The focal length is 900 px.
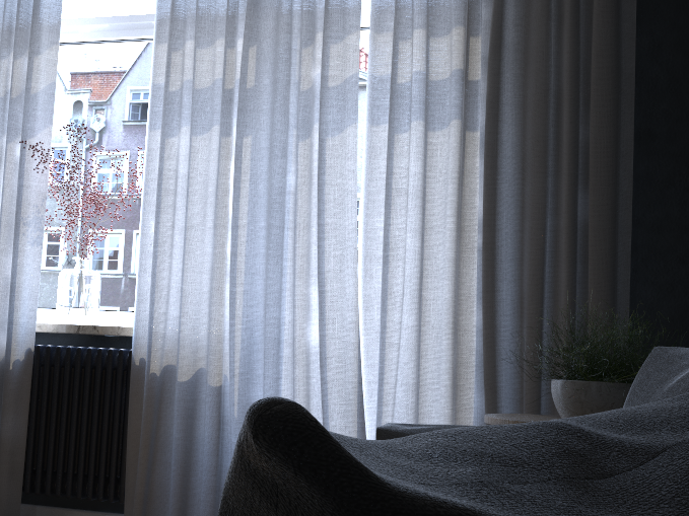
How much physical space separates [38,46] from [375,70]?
1428 millimetres

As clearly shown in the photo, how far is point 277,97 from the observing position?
135 inches

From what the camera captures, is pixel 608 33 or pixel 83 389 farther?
pixel 83 389

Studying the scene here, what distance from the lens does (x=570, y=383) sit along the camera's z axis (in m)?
2.31

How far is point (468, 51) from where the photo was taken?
130 inches

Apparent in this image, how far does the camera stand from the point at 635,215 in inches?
131

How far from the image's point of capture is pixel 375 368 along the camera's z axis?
3.26 metres

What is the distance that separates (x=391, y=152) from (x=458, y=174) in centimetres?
25

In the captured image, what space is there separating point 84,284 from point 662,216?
2.28m

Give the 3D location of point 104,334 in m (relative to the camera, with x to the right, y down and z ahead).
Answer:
(-0.99, 0.31, 3.63)

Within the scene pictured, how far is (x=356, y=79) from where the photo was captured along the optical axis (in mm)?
3424

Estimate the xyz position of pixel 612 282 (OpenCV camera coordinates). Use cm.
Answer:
(90, 8, 311)

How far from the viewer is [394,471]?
45 centimetres

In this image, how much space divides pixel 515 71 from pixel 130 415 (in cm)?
194

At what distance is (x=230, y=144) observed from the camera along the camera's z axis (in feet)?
11.3

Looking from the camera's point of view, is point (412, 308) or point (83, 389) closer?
point (412, 308)

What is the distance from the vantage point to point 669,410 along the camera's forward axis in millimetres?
653

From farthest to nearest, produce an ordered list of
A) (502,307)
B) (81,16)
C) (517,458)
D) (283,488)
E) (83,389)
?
(81,16) > (83,389) > (502,307) > (517,458) > (283,488)

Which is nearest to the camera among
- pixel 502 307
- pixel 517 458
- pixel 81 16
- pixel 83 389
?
pixel 517 458

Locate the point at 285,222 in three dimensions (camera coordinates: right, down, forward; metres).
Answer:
(-0.22, -0.13, 3.38)

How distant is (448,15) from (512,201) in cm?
73

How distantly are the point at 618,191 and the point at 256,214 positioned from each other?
4.26 ft

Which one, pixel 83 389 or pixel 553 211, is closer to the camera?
pixel 553 211
